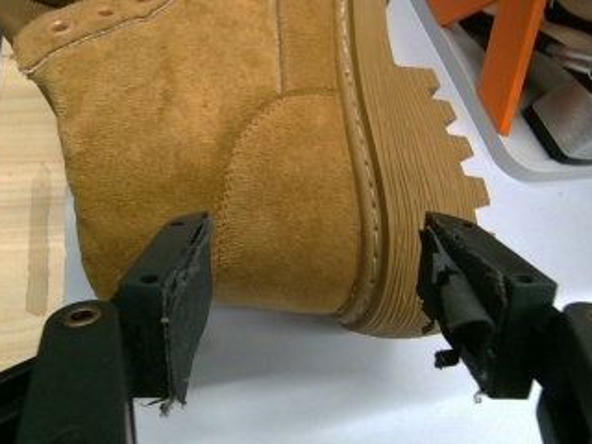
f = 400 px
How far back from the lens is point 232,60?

0.136 m

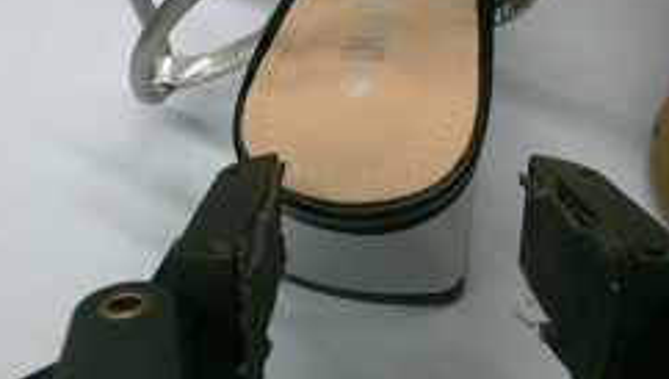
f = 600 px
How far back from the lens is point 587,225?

0.078 m

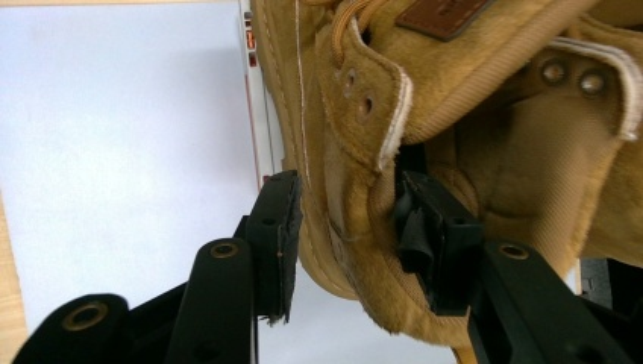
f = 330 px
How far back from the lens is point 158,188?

0.371 m

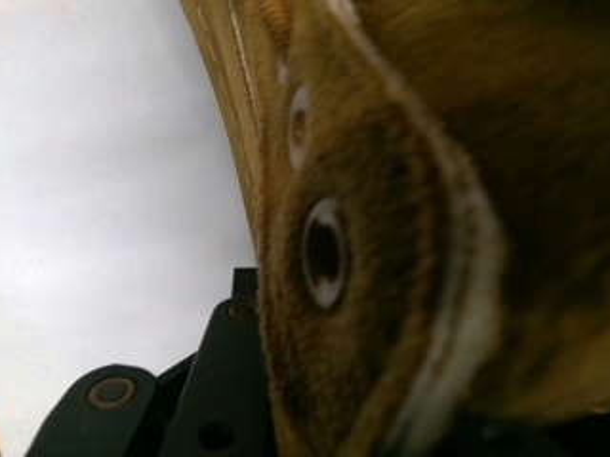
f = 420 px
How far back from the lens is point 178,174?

0.170 m

